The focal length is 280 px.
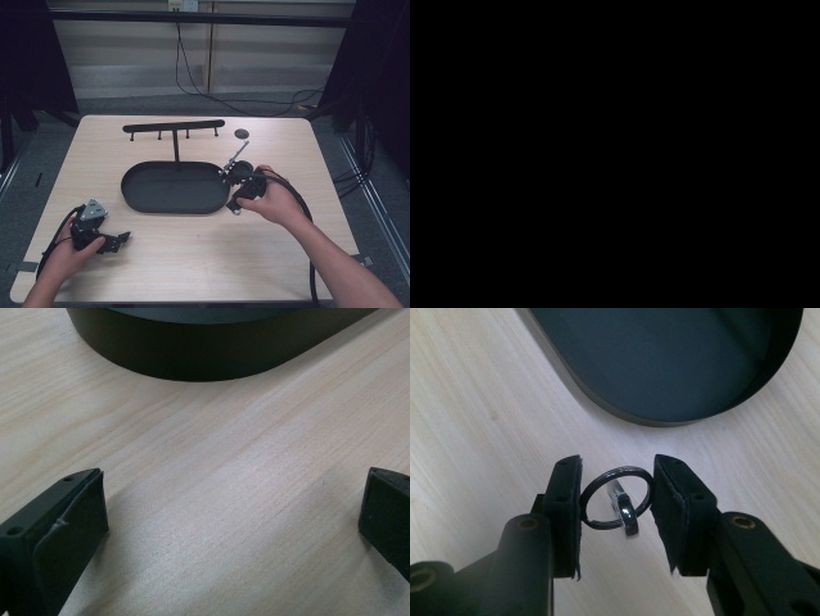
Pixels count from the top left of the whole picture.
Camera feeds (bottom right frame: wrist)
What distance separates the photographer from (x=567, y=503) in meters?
0.075

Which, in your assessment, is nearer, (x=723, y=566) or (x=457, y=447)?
(x=723, y=566)

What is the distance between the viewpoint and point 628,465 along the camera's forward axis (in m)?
0.195

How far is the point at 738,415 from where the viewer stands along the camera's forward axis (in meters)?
0.202

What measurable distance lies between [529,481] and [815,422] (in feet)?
0.674

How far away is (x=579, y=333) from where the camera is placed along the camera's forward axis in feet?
0.640

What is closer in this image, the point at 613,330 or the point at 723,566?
the point at 723,566

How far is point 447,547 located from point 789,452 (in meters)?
0.249

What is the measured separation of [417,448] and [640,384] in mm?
163

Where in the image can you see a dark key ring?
(616, 498)

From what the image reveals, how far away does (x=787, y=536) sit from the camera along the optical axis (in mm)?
203

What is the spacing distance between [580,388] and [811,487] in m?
0.175

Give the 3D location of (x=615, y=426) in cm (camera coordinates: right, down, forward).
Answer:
(0.0, -2.5, 19.5)

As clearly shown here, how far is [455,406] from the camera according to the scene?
0.187 m

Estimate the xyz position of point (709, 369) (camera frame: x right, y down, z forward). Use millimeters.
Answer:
(66, -65, 201)

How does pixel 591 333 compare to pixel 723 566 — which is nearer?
pixel 723 566

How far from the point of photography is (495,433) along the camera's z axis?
188 mm

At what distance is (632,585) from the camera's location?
0.194 metres
